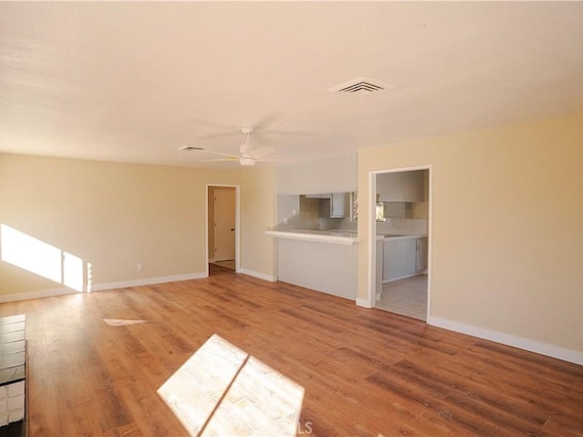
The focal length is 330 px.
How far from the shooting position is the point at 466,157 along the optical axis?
391 cm

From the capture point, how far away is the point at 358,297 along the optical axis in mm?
5173

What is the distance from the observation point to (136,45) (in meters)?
1.77

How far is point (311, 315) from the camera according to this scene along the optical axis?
458 centimetres

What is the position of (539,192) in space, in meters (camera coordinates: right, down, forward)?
(2.47, -0.25, 3.42)

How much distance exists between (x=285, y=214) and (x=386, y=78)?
4758mm

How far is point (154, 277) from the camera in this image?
21.3 ft

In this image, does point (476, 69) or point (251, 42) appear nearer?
point (251, 42)

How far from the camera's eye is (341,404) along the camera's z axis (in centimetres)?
248

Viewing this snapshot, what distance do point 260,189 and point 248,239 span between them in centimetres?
120

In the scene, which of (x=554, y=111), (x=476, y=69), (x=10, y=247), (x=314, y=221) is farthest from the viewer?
(x=314, y=221)

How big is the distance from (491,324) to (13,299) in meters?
6.73

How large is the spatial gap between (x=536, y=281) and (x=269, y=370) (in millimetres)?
2799

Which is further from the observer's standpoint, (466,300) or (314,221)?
(314,221)

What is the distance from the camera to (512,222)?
360cm

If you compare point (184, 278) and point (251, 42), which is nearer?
point (251, 42)

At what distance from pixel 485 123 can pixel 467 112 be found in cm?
56

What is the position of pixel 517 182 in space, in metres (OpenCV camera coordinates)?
(2.35, -0.37, 3.55)

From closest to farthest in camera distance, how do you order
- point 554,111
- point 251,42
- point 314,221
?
1. point 251,42
2. point 554,111
3. point 314,221

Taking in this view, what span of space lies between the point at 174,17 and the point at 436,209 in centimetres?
367

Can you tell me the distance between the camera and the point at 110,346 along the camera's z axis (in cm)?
347

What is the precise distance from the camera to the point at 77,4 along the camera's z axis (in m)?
1.42

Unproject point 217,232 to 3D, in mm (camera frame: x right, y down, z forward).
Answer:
(-2111, 412, 9450)
